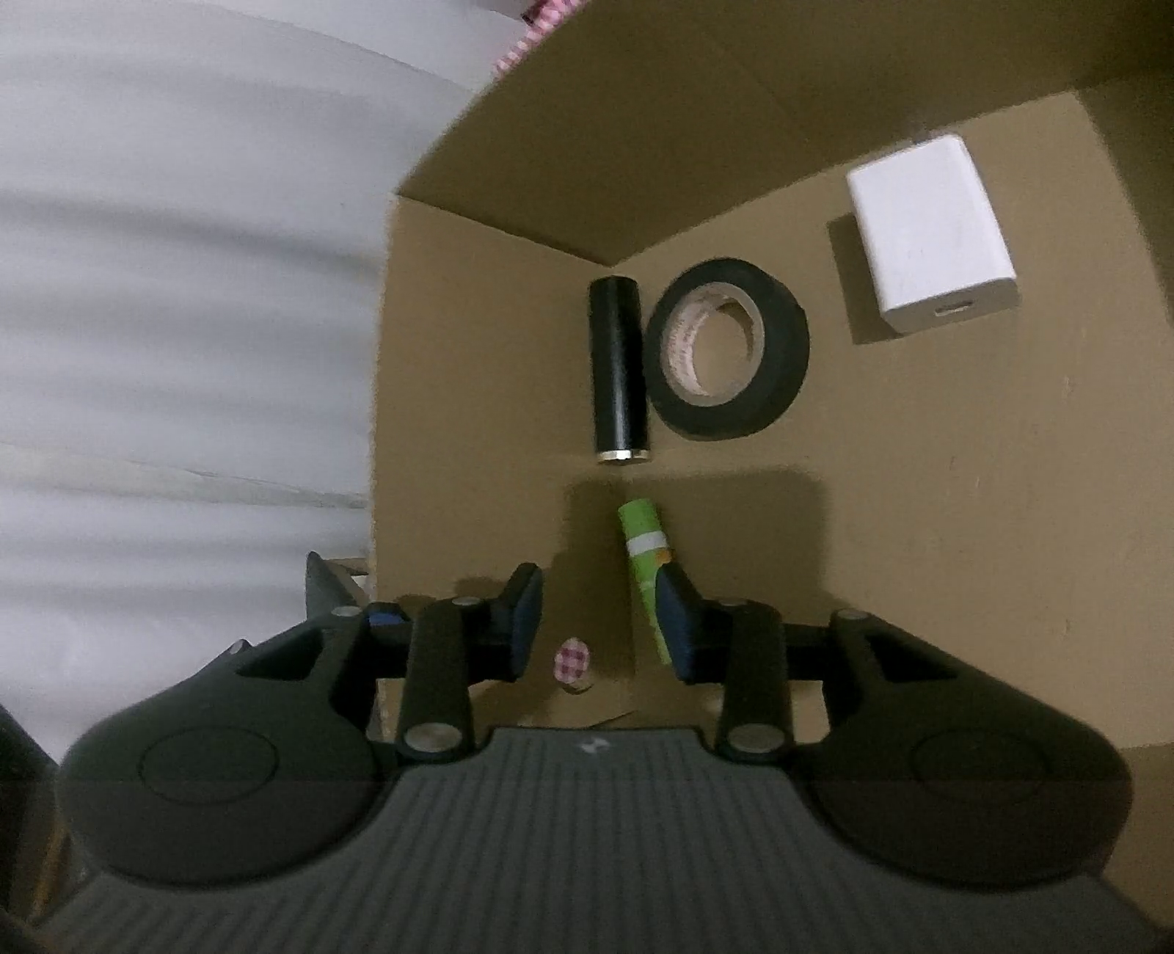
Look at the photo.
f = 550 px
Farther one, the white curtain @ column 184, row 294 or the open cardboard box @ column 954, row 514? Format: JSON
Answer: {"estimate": "white curtain"}
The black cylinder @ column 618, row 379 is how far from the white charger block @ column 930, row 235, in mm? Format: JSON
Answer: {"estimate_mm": 137}
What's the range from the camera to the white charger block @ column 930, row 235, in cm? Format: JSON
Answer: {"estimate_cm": 13.3}
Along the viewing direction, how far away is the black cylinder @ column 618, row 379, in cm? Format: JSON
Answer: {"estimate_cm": 23.0}
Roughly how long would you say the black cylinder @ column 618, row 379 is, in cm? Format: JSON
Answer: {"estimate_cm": 8.3}
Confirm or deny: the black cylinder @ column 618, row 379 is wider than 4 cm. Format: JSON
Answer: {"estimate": false}
